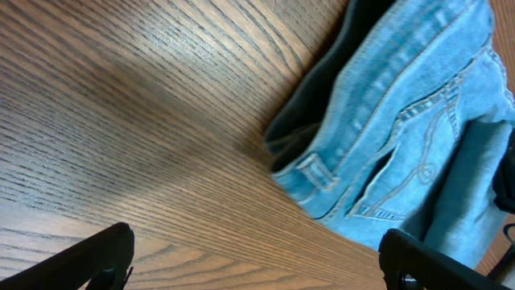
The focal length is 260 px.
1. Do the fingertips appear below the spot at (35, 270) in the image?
no
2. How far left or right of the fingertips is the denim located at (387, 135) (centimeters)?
right 10.0 centimeters
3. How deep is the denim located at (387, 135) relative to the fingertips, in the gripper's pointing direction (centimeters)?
11.3 centimeters
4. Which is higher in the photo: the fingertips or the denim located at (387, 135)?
the denim located at (387, 135)
